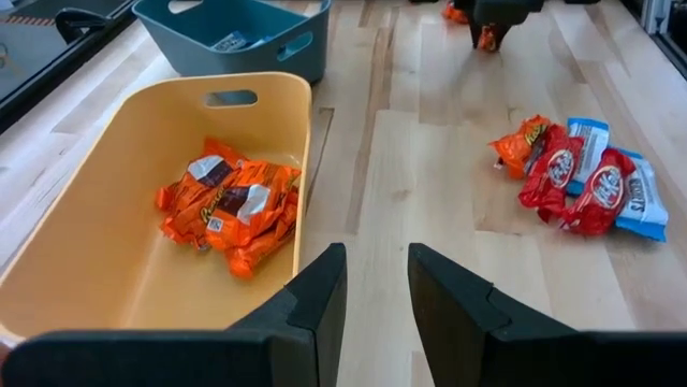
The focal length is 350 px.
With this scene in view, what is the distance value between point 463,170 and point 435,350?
0.790ft

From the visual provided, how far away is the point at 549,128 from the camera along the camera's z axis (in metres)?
0.298

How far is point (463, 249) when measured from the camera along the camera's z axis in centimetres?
25.2

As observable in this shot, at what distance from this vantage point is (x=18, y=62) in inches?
92.34

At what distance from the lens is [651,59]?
15.38 inches

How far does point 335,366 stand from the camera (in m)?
0.082

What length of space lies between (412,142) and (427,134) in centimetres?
1.8

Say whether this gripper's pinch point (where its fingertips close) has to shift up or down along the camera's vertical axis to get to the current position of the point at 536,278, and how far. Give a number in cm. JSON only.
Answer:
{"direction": "down", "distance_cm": 3.6}

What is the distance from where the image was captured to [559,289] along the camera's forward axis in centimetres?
22.8

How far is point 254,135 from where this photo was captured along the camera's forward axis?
0.308m

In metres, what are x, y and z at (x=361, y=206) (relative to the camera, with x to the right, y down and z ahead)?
(0.012, 0.008, 0.283)

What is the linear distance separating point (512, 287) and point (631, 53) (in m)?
0.362

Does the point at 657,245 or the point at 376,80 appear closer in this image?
the point at 657,245

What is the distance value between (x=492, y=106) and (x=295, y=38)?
21.3 centimetres

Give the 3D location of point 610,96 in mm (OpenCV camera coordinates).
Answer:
(271, -103, 354)

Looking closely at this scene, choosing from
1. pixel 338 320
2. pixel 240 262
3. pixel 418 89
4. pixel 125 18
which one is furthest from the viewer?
pixel 125 18

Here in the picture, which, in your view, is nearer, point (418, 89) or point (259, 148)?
point (259, 148)

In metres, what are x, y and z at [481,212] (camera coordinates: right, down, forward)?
(0.105, 0.012, 0.272)

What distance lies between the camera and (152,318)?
9.02 inches

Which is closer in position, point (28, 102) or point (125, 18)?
point (28, 102)

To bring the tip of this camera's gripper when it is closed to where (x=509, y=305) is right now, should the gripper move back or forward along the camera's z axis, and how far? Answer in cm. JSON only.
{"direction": "back", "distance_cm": 4.3}

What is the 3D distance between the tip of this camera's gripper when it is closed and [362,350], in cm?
12.8

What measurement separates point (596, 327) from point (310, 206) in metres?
0.210

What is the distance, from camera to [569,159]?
0.893ft

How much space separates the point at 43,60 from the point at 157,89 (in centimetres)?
30.3

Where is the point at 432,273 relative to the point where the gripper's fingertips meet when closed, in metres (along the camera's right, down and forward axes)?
(0.010, -0.001, -0.026)

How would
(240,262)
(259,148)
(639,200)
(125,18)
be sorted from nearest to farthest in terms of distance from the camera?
(240,262) → (639,200) → (259,148) → (125,18)
